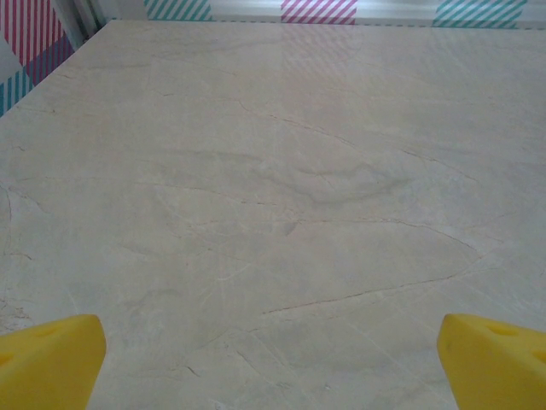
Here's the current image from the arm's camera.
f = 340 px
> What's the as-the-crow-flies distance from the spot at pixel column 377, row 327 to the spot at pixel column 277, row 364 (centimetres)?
About 4.9 cm.
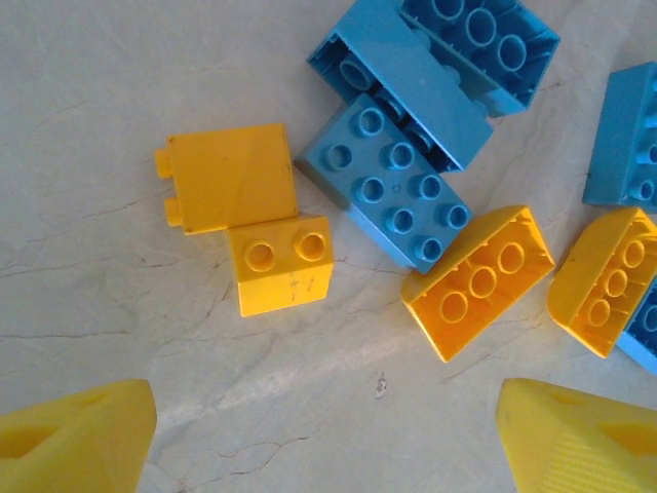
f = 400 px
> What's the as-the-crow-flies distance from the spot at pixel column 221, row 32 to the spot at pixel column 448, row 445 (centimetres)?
About 20.1 cm.
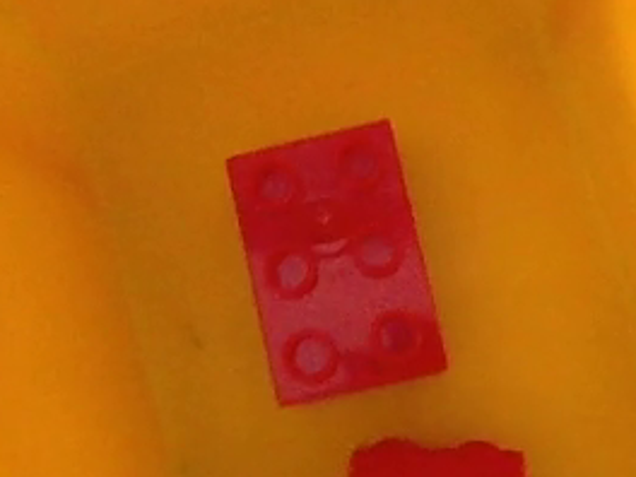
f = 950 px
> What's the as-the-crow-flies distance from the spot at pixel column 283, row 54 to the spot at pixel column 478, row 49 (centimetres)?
About 4.0 cm.
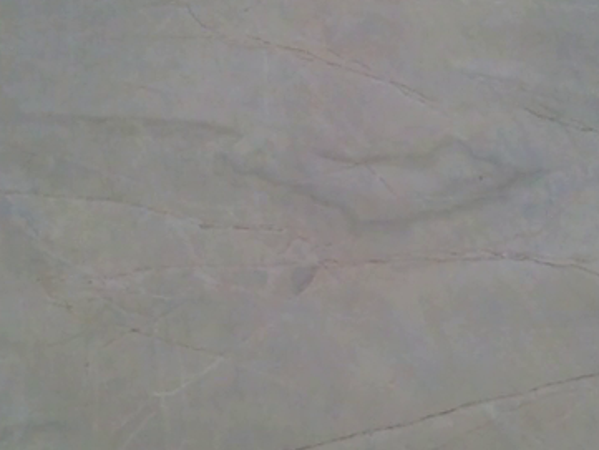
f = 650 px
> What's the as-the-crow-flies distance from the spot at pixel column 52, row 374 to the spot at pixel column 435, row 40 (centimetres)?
About 17.8 cm.
